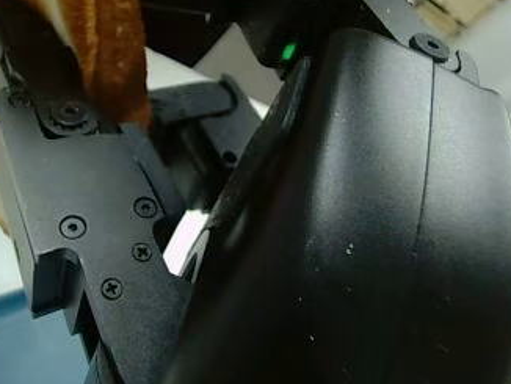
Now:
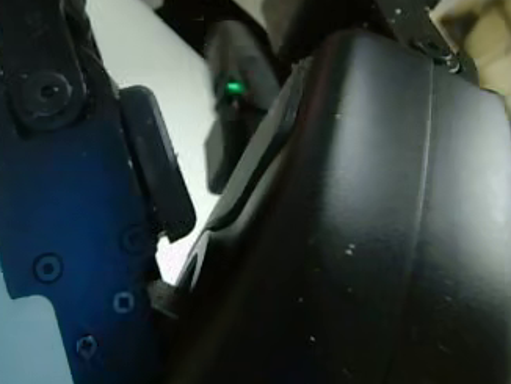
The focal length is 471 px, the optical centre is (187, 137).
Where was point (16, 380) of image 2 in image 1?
out of view
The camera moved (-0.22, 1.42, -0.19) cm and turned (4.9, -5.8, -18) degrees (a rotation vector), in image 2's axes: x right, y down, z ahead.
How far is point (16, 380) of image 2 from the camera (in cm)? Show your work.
Same point in image 1: out of view, so can't triangulate
Depth ~ 23.9 cm
